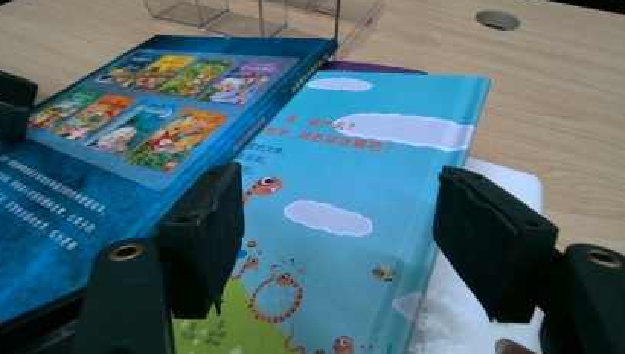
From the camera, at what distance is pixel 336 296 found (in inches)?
4.43

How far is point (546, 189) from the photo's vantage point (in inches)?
9.02

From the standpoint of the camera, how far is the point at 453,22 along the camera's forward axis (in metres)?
0.383

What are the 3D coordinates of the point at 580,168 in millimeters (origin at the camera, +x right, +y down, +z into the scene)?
(197, -6, 242)

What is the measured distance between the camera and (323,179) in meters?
0.154

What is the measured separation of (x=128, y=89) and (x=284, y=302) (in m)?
0.226

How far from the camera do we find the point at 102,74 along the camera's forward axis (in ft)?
0.946

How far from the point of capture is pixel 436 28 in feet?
1.229

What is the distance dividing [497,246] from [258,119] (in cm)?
15.1

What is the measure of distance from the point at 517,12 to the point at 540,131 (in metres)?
0.219

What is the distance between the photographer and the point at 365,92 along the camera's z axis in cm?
19.6

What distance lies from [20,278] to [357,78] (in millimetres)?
198

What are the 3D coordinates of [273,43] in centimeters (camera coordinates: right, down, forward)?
(-3.1, -10.6, 26.2)

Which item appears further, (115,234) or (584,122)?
(584,122)

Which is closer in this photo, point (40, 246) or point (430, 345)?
point (430, 345)

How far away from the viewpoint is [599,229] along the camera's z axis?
0.688ft

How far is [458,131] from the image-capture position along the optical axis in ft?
0.506

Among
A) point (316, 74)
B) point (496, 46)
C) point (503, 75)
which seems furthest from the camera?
point (496, 46)

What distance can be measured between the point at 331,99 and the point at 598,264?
157mm

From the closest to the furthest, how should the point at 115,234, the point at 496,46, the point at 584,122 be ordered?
the point at 115,234 → the point at 584,122 → the point at 496,46

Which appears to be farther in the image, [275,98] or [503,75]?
[503,75]

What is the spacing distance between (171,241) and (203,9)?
0.381 meters

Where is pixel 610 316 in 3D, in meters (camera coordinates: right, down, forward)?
(0.045, 0.021, 0.050)
